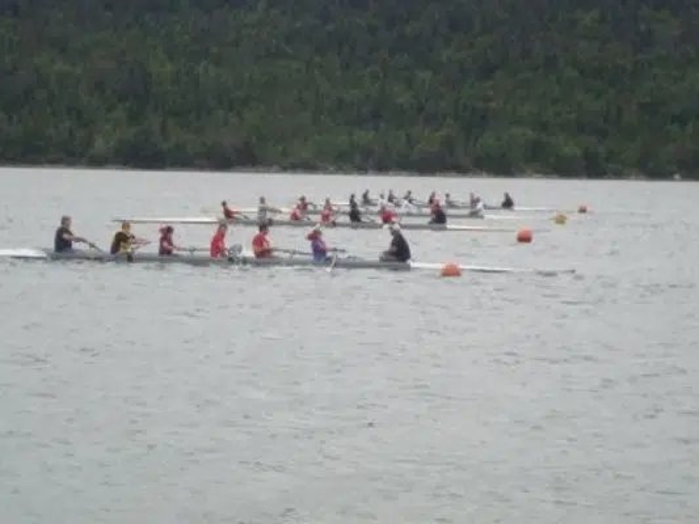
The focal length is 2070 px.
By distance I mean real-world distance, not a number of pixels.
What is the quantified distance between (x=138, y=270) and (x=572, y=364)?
62.2ft

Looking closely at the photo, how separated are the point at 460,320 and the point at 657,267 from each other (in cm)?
2006

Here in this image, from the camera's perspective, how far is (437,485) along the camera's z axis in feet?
77.7

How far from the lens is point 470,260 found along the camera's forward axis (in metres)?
60.7

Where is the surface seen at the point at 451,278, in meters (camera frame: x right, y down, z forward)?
(2.52, 0.40, 51.13)

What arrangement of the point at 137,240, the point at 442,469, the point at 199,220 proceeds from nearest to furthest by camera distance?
the point at 442,469, the point at 137,240, the point at 199,220

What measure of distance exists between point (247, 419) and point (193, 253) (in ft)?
74.1

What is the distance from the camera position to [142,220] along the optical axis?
237 ft

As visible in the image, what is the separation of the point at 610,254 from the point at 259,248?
66.3 feet

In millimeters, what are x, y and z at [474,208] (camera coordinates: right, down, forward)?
(4696, -2002, 78070)

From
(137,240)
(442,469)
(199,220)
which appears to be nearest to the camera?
(442,469)

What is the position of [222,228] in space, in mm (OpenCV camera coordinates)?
(-2990, -786, 48683)

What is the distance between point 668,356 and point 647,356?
458 millimetres

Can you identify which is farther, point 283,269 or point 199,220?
point 199,220

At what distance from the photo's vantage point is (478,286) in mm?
49880

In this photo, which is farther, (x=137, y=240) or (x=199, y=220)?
(x=199, y=220)

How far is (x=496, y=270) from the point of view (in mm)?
52100

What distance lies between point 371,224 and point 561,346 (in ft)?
102

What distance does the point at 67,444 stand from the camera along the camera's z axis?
1002 inches

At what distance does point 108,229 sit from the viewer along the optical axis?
7330cm

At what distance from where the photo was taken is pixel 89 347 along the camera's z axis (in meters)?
35.5

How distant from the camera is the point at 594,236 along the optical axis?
77202 mm

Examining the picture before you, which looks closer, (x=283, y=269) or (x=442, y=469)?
(x=442, y=469)
